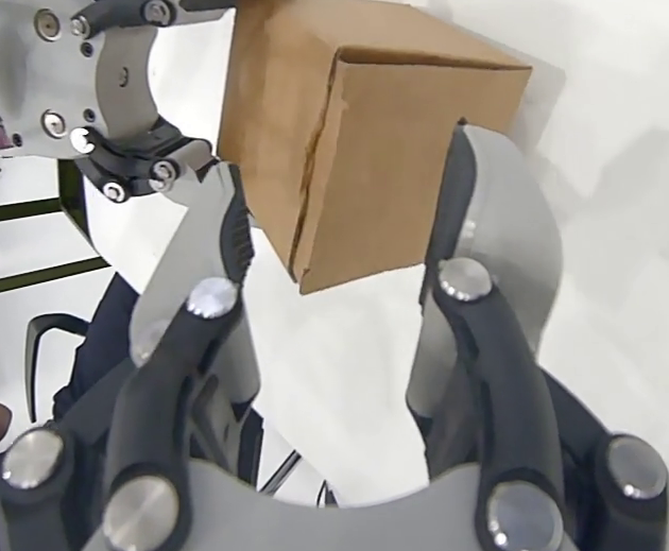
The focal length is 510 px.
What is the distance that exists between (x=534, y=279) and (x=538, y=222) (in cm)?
1.1

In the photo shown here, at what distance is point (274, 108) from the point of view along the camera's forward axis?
0.567ft

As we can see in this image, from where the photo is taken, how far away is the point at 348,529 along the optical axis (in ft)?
0.21

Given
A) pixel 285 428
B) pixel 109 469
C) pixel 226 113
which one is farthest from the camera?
pixel 285 428

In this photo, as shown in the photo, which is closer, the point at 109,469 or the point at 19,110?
the point at 109,469

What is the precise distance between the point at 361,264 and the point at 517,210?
99mm

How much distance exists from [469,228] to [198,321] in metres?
0.05

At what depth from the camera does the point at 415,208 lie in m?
0.19

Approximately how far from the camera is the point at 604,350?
0.20 meters

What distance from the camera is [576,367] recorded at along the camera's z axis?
21.7cm

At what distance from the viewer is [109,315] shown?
79.7 centimetres

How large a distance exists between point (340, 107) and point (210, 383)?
0.299ft

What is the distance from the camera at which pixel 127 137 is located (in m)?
0.21

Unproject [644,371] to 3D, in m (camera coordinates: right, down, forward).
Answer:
(0.118, 0.037, 0.195)

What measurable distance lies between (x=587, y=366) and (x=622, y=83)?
0.379 feet

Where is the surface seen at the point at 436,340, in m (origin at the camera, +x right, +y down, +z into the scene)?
(0.017, 0.010, 0.088)

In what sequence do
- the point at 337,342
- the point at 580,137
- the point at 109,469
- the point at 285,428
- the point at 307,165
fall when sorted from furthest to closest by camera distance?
the point at 285,428, the point at 337,342, the point at 580,137, the point at 307,165, the point at 109,469

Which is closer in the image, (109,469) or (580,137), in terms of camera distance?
(109,469)

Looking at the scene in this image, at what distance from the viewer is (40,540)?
0.07m

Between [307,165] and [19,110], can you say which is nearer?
[307,165]

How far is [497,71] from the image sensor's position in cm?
16.7

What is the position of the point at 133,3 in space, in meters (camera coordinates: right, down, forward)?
(-0.073, -0.095, 0.165)

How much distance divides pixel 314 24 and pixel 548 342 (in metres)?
0.16
